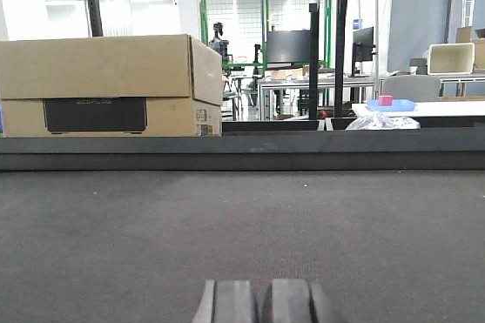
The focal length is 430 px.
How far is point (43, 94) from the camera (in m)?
0.98
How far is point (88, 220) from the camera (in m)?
0.69
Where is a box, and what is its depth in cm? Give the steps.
Pixel: (122, 86)
Endpoints: (107, 38), (108, 135)
Apparent span = √((108 − 107)² + (135 − 38)²) = 97 px
Physical span ≈ 21.1 cm
Distance = focal length × physical span / apparent span = 430 × 21.1 / 97 = 93.5 cm
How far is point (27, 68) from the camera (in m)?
0.97
